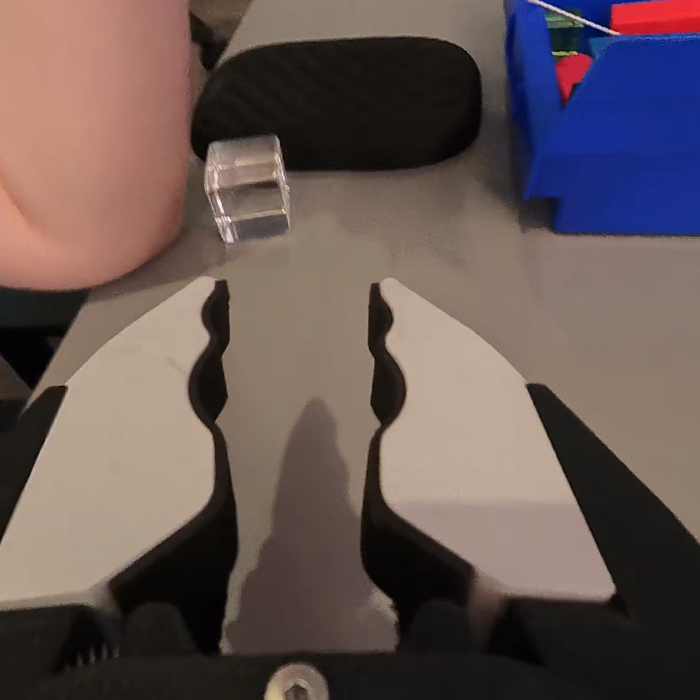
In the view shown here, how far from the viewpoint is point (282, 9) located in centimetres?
45.1

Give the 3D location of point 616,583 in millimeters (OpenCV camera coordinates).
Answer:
(30, 26, 69)

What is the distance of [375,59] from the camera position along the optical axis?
1.168 ft

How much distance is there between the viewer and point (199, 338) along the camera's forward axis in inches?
4.03

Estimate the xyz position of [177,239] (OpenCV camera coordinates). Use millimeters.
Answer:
(-97, -62, 291)

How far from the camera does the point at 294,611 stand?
7.47 inches

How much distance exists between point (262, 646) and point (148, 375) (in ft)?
0.423

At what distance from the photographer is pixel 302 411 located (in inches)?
9.13

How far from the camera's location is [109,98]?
0.185m

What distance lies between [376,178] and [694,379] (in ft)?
0.603

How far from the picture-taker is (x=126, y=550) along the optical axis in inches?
2.63

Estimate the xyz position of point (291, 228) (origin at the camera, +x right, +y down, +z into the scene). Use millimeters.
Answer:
(-35, -68, 294)

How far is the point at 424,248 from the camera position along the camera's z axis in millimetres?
280

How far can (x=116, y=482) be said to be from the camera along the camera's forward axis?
7.5 cm
